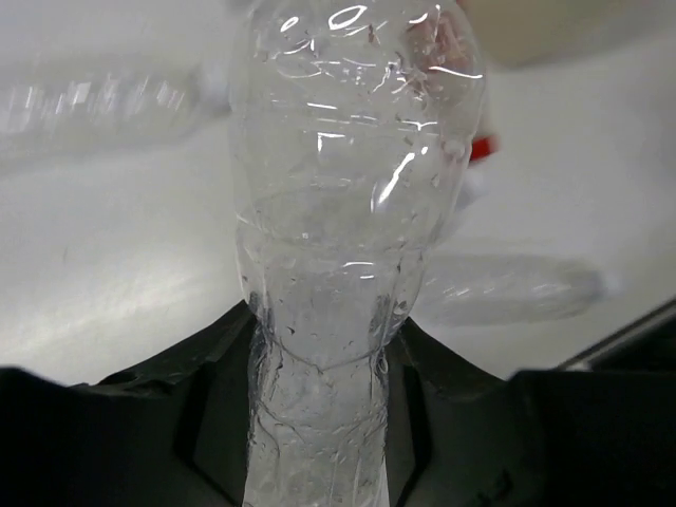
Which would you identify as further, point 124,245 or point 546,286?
point 546,286

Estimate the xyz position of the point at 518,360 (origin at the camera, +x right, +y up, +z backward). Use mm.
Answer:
(181, -104, -415)

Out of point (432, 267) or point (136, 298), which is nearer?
point (136, 298)

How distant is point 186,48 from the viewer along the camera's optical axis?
352 mm

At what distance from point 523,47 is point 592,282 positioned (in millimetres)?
269

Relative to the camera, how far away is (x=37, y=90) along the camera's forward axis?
12.51 inches

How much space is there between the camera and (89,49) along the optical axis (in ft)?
1.085

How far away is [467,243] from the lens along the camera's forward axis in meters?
0.411

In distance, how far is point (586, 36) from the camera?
479 millimetres

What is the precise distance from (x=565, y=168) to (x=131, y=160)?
0.435 m

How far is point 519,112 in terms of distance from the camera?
1.451 feet

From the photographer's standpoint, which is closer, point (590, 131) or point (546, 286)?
point (546, 286)

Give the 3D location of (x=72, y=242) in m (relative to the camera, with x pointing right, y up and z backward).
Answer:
(-0.204, 0.012, -0.316)

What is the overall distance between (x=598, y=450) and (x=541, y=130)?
490 millimetres

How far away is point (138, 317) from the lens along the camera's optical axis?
324 millimetres

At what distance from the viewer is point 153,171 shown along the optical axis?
337mm

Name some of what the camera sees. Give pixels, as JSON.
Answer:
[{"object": "clear crinkled bottle", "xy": [349, 190]}]

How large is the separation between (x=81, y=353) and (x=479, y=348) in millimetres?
344
